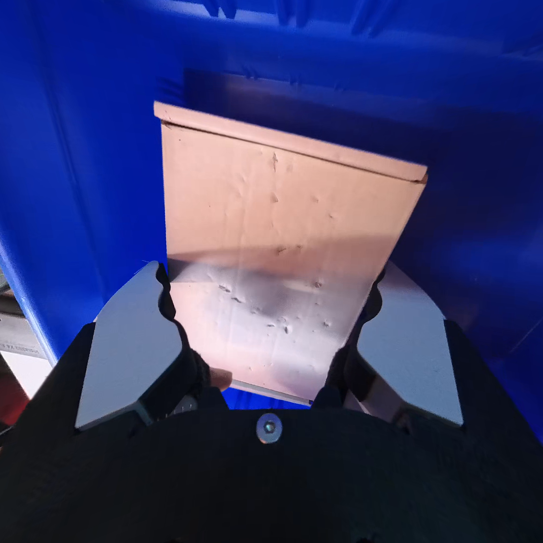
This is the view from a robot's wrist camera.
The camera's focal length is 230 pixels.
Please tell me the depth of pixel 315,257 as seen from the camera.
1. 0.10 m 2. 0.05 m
1
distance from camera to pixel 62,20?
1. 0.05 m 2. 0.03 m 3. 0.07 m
3
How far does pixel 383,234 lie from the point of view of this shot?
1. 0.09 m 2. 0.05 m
1
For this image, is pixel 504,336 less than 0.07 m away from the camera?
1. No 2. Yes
1
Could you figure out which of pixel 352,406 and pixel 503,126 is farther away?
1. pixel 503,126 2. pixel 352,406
1
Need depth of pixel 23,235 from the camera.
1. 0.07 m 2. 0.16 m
1
